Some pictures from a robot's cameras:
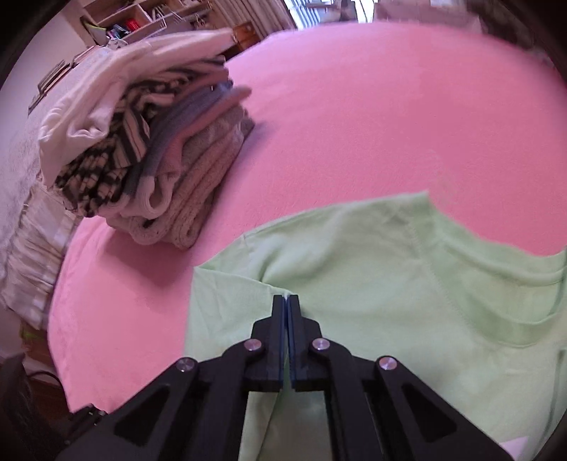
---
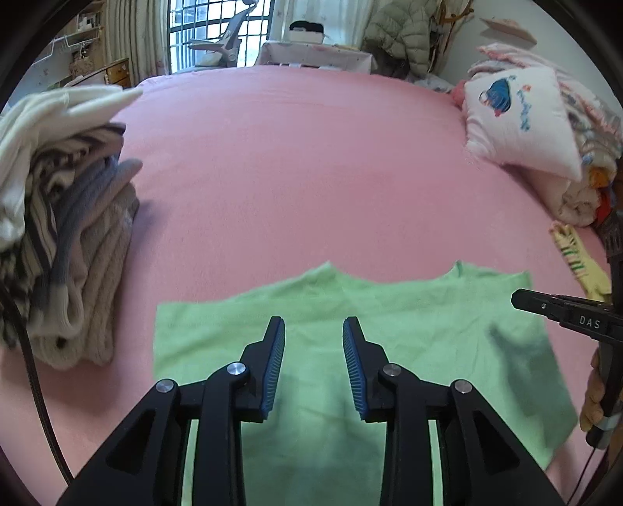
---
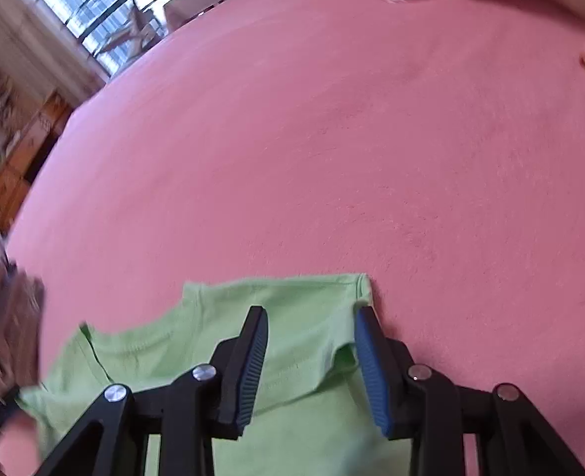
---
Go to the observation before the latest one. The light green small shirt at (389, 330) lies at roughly 19 cm from the camera.
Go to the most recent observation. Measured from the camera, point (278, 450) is 15 cm away.
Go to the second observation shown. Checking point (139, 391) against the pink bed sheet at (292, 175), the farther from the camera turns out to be the pink bed sheet at (292, 175).
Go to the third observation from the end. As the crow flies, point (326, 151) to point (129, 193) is 19 cm.
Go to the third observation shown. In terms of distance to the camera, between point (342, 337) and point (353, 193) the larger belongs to point (353, 193).
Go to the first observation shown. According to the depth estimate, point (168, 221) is 20 cm from the camera.
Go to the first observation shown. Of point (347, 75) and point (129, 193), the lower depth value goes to point (129, 193).
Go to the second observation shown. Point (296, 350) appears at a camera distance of 17 cm.
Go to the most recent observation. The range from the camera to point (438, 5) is 32 cm.
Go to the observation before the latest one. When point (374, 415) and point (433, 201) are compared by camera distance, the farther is point (433, 201).
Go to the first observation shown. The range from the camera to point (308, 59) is 35 cm.
